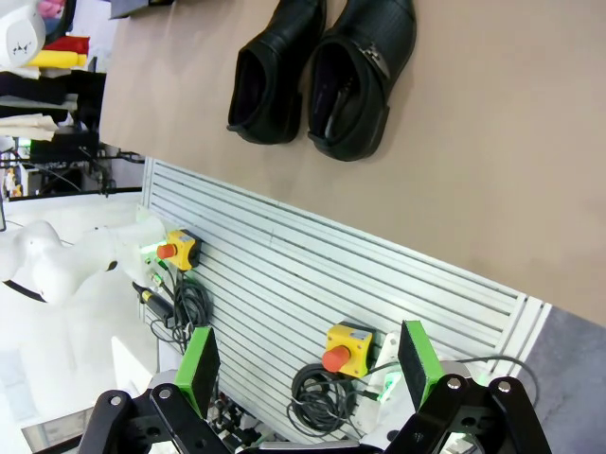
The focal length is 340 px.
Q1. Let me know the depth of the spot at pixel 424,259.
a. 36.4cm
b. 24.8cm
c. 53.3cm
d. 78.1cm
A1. c

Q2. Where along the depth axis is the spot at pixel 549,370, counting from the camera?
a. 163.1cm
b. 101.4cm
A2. b

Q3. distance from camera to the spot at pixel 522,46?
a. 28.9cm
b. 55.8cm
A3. a

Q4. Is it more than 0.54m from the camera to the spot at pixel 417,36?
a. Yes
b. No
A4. b

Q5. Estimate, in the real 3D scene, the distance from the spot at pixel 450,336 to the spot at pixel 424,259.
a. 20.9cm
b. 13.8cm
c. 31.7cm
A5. b

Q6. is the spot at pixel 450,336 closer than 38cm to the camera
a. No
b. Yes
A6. a

